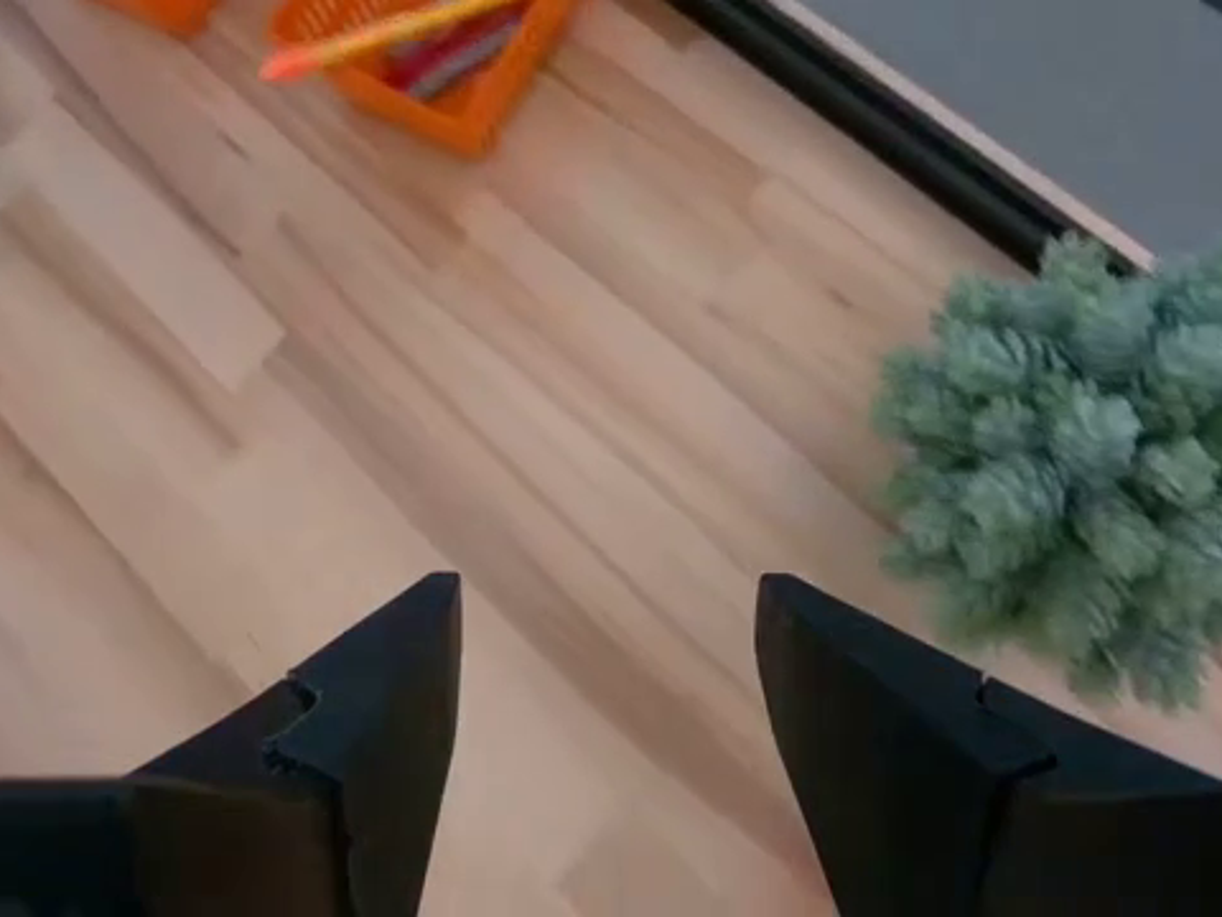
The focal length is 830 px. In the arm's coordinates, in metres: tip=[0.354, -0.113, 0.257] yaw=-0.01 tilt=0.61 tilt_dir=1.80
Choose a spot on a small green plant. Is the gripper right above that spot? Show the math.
Small green plant: at (1121, 459)
Spot straight below the gripper: (666, 639)
Gap right in the image ≈ 0.128 m
Gap up in the image ≈ 0.044 m
Image right, in the arm's axes = (cos(yaw), sin(yaw)) = (cos(-0.01), sin(-0.01)) = (1.000, -0.010)
Image up, in the arm's axes = (-sin(yaw), cos(yaw)) = (0.010, 1.000)
Move = gap right · image right + gap up · image up = 0.128 · (1.000, -0.010) + 0.044 · (0.010, 1.000) = (0.128, 0.043) m
Goal = tip + move = (0.354, -0.113) + (0.128, 0.043) = (0.482, -0.070) m
Length of the move = √(0.128² + 0.043²) = 0.135 m
Lined up (within 0.02 m)? 0.135 ≥ 0.02, so no
